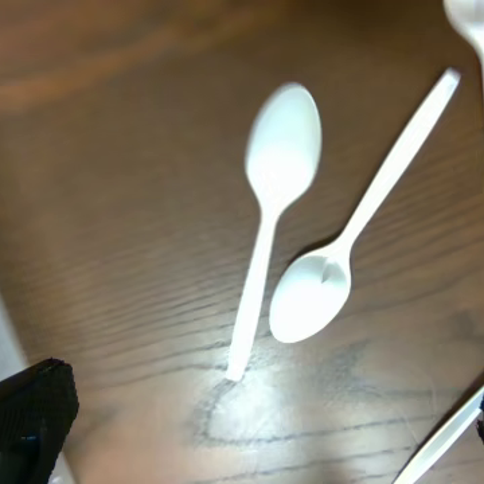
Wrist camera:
hand lateral shift for the white plastic handle at column 418, row 128 - Right 2.9 in
the white spoon at column 313, row 288 forward distance from tips along the tool axis - 5.5 in
the white spoon at column 313, row 288 lateral side relative to the gripper - Right
end effector approach distance the white plastic handle at column 418, row 128 - 6.1 in
